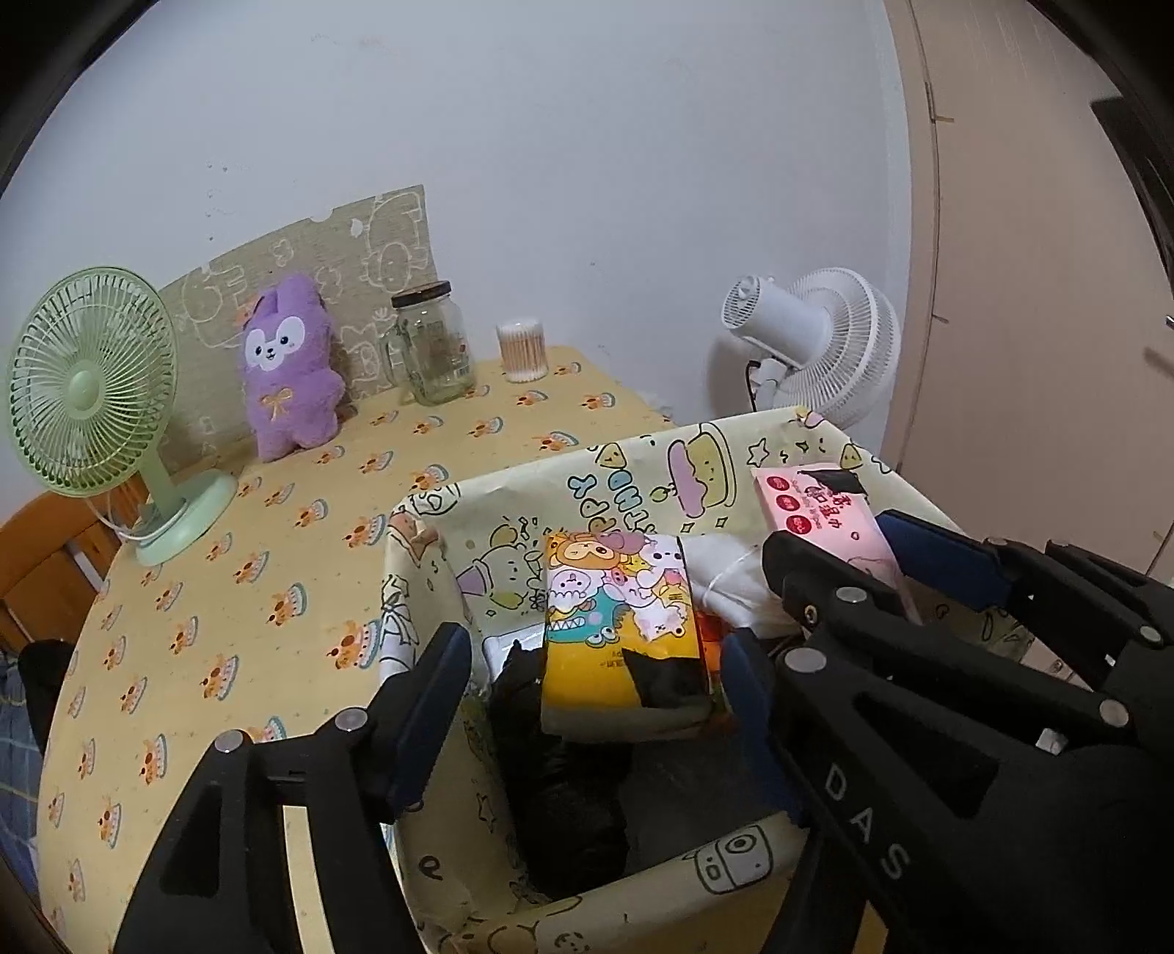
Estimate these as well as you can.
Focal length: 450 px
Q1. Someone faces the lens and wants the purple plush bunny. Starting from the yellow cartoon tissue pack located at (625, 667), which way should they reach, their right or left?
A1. right

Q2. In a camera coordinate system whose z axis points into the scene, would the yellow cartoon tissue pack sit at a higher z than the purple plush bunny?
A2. no

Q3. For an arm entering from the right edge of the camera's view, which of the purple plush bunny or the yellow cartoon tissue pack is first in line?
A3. the yellow cartoon tissue pack

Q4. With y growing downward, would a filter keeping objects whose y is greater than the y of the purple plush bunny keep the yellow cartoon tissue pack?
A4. yes

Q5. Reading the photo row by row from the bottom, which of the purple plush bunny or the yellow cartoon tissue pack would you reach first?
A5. the yellow cartoon tissue pack

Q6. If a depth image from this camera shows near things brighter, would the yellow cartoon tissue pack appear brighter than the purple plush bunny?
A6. yes

